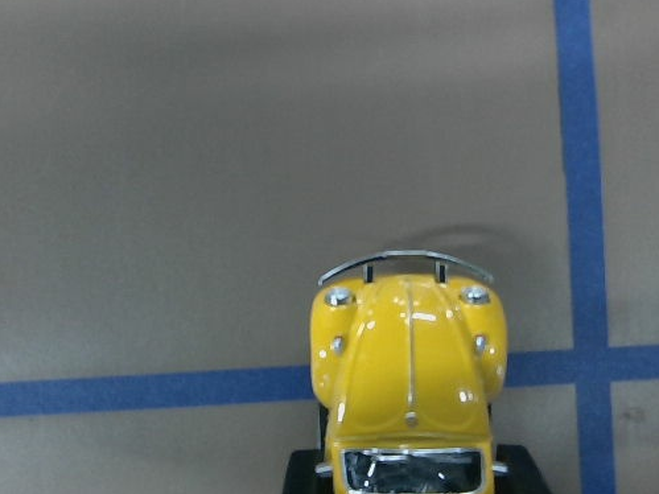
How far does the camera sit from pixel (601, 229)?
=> about 17 centimetres
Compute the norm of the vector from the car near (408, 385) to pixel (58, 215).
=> about 11 centimetres
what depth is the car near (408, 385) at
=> about 14 centimetres
